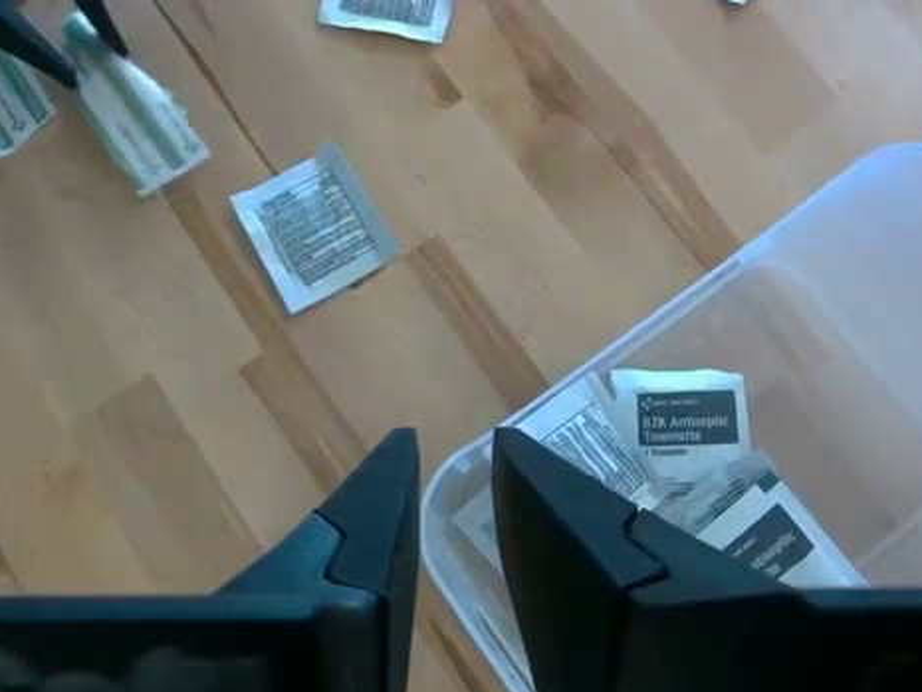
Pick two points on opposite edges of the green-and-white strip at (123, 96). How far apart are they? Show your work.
Physical size ~ 3.2 cm
Edge pixels: (90, 119), (151, 78)
Size in the image = sqrt((151 - 90)**2 + (119 - 78)**2) = 73 px
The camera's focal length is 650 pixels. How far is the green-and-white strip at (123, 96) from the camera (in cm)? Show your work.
Depth = focal length * physical size / size in the image = 650 * 3.2 / 73 = 28.5 cm
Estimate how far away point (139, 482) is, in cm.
25.9
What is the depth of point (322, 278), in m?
0.267
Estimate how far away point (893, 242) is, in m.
0.217
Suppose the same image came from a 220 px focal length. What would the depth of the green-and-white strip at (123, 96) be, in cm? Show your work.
Depth = focal length * physical size / size in the image = 220 * 3.2 / 73 = 9.6 cm
